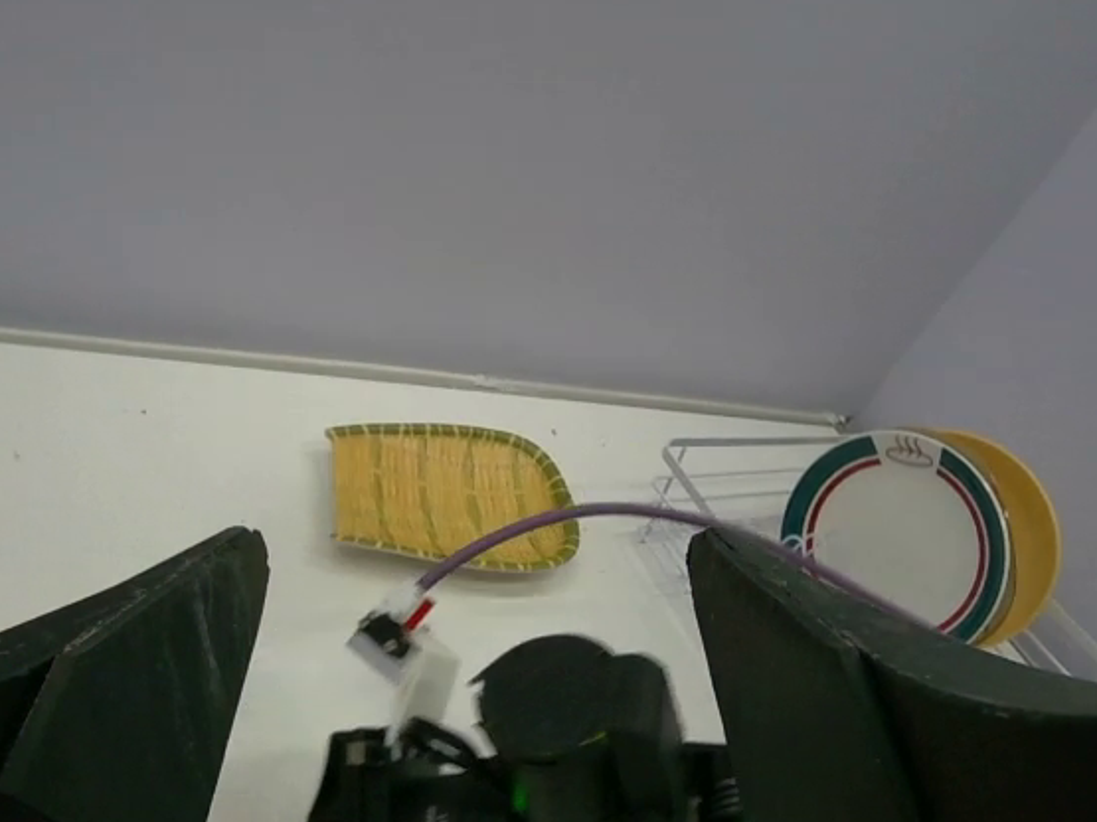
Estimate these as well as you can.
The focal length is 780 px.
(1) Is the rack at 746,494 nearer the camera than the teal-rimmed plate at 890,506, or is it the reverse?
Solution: teal-rimmed plate
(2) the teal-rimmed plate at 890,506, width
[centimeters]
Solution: 17.9
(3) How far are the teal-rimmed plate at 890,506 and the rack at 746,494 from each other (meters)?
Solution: 0.192
